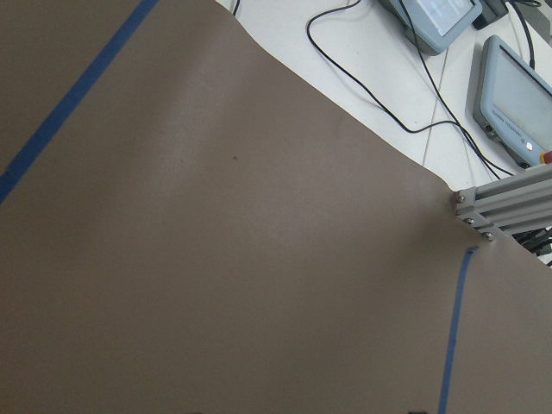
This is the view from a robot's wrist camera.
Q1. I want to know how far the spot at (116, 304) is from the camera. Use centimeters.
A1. It's about 25.7cm away.

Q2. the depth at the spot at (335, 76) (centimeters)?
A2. The spot at (335, 76) sits about 56.8cm away.

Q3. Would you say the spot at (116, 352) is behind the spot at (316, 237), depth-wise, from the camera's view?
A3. No.

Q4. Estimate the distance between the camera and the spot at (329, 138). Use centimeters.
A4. That's 38.5cm.

